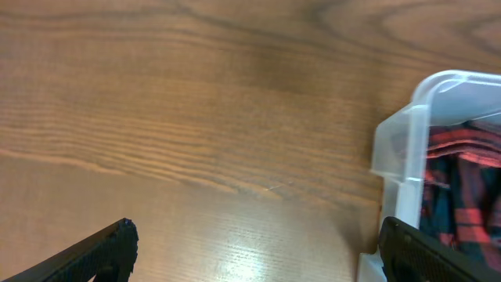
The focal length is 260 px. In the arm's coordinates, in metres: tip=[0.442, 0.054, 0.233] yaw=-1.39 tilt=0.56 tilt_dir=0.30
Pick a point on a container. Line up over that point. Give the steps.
Container: pixel (456, 97)
Spot straight below the gripper: (265, 185)
Offset right in the image ≈ 0.170 m
Offset up in the image ≈ 0.085 m
Image right, in the arm's axes = (cos(yaw), sin(yaw)) = (cos(-1.39), sin(-1.39)) = (0.180, -0.984)
Image up, in the arm's axes = (-sin(yaw), cos(yaw)) = (0.984, 0.180)
Move = offset right × image right + offset up × image up = 0.170 × (0.180, -0.984) + 0.085 × (0.984, 0.180) = (0.114, -0.152) m
New position = tip + move = (0.442, 0.054) + (0.114, -0.152) = (0.556, -0.098) m
Length of the move = √(0.114² + (-0.152)²) = 0.190 m
Lined up already (within 0.02 m)? 0.190 ≥ 0.02, so no
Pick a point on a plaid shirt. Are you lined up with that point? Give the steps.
Plaid shirt: pixel (462, 192)
Spot straight below the gripper: (265, 185)
Offset right in the image ≈ 0.183 m
Offset up in the image ≈ 0.001 m
Image right, in the arm's axes = (cos(yaw), sin(yaw)) = (cos(-1.39), sin(-1.39)) = (0.180, -0.984)
Image up, in the arm's axes = (-sin(yaw), cos(yaw)) = (0.984, 0.180)
Move = offset right × image right + offset up × image up = 0.183 × (0.180, -0.984) + 0.001 × (0.984, 0.180) = (0.034, -0.180) m
New position = tip + move = (0.442, 0.054) + (0.034, -0.180) = (0.476, -0.126) m
Length of the move = √(0.034² + (-0.180)²) = 0.183 m
Lined up (within 0.02 m)? 0.183 ≥ 0.02, so no
